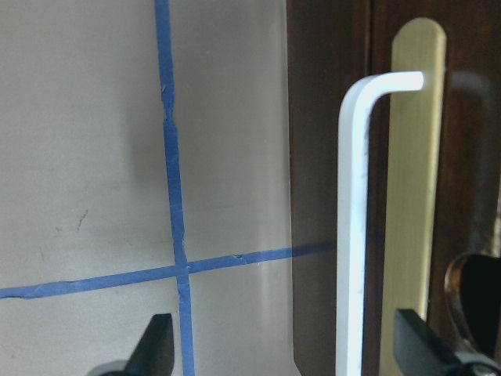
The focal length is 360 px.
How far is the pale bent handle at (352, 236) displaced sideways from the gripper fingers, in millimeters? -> Close to 30 mm to the right.
